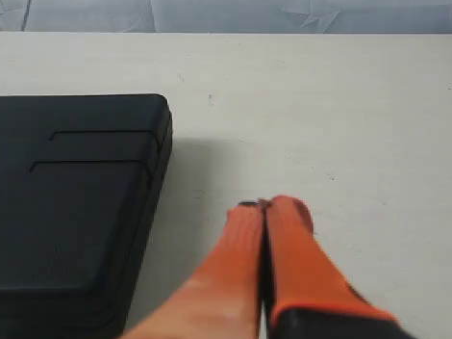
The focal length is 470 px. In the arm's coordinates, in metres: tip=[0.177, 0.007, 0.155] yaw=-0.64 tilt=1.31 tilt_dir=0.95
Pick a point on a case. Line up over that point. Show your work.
Case: at (54, 186)
Going straight down, the gripper lands: below the picture
Error right in the picture ≈ -0.146 m
Error up in the picture ≈ 0.152 m
Picture right, in the arm's axes = (cos(yaw), sin(yaw)) = (cos(-0.64), sin(-0.64)) = (0.802, -0.597)
Picture up, in the arm's axes = (-sin(yaw), cos(yaw)) = (0.597, 0.802)
Move = error right × picture right + error up × picture up = -0.146 × (0.802, -0.597) + 0.152 × (0.597, 0.802) = (-0.026, 0.209) m
Goal = tip + move = (0.177, 0.007) + (-0.026, 0.209) = (0.151, 0.216) m
Distance to move = √((-0.026)² + 0.209²) = 0.211 m
Lined up already (within 0.02 m)? 0.211 ≥ 0.02, so no
